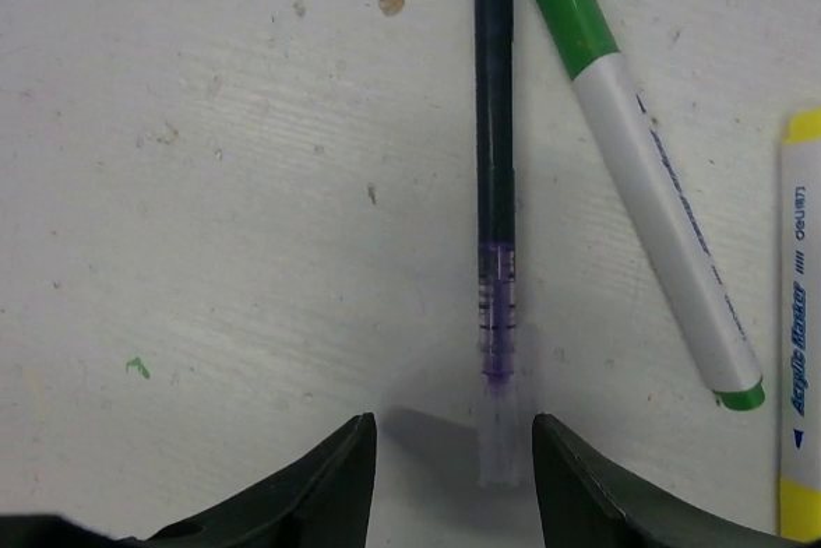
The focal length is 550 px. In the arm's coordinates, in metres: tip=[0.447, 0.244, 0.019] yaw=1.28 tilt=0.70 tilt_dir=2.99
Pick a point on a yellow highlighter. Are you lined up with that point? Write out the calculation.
Yellow highlighter: at (814, 141)
Where the gripper would land, going straight down: (455, 393)
Error right in the image ≈ 0.084 m
Error up in the image ≈ 0.065 m
Image right, in the arm's axes = (cos(yaw), sin(yaw)) = (cos(1.28), sin(1.28)) = (0.287, 0.958)
Image up, in the arm's axes = (-sin(yaw), cos(yaw)) = (-0.958, 0.287)
Move = error right * image right + error up * image up = 0.084 * (0.287, 0.958) + 0.065 * (-0.958, 0.287) = (-0.038, 0.099) m
Target = tip + move = (0.447, 0.244) + (-0.038, 0.099) = (0.409, 0.343) m
Distance to move = sqrt((-0.038)^2 + 0.099^2) = 0.106 m
Lined up (within 0.02 m)? 0.106 >= 0.02, so no
